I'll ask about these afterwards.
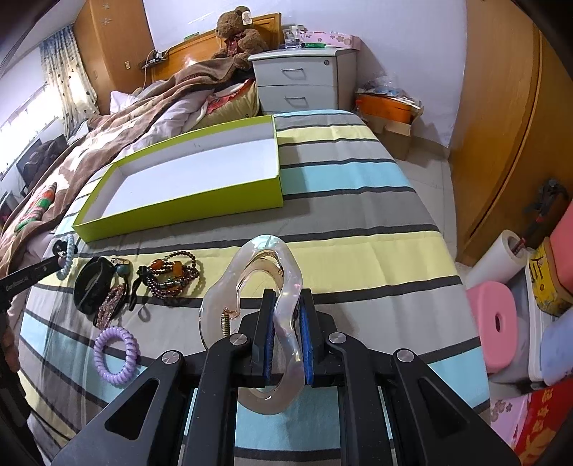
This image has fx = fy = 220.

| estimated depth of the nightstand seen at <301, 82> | 763 millimetres. |
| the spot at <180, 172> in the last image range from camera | 260 millimetres. |
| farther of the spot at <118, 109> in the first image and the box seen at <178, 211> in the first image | The spot at <118, 109> in the first image. |
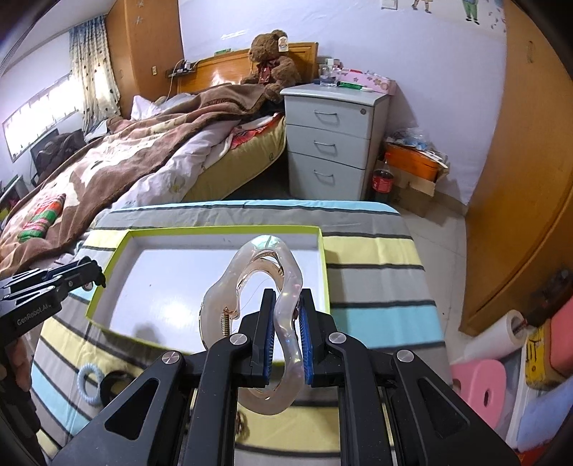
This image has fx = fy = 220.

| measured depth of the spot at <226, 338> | 76 millimetres. |
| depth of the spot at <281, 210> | 327 millimetres. |
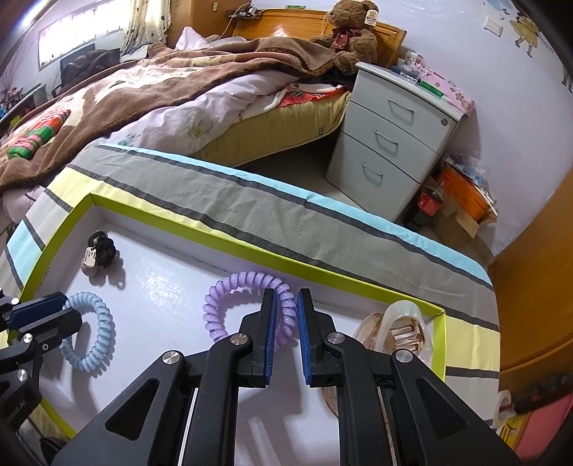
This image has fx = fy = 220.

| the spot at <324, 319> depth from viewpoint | 90 millimetres. |
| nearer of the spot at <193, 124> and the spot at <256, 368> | The spot at <256, 368>. |
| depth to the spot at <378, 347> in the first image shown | 116 millimetres. |
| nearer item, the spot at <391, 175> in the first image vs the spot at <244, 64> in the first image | The spot at <391, 175> in the first image. |
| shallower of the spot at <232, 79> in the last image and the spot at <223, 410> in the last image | The spot at <223, 410> in the last image. |
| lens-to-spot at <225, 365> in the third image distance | 63 millimetres. |
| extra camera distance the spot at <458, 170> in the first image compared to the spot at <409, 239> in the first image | 629 millimetres. |
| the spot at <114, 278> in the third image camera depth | 120 millimetres. |
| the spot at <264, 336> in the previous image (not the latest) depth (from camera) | 79 millimetres. |
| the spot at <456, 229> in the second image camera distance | 966 millimetres. |
